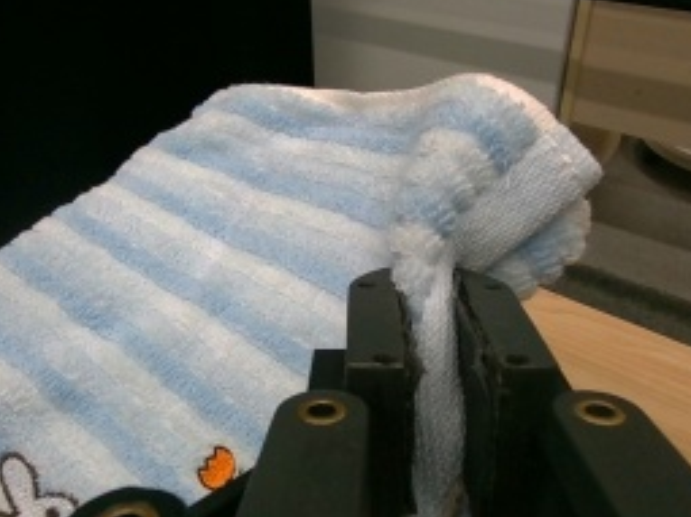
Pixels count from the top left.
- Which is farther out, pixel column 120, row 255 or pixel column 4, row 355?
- pixel column 120, row 255
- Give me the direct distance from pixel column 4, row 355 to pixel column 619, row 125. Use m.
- around 1.402 m
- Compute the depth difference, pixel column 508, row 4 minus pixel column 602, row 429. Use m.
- around 1.220 m
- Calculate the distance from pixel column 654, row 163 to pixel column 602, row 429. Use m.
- around 2.012 m
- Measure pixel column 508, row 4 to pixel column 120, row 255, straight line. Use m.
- around 1.327 m
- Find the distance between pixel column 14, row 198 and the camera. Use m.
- around 1.117 m
